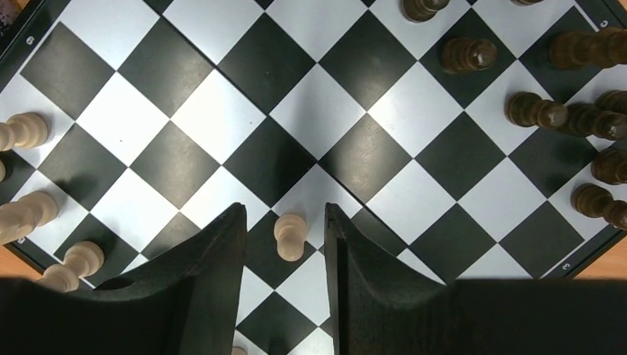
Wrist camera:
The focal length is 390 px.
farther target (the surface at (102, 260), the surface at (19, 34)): the surface at (102, 260)
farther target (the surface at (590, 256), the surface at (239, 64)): the surface at (590, 256)
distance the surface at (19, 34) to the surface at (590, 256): 11.5 inches
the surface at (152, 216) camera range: 7.5 inches
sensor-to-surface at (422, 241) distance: 7.8 inches
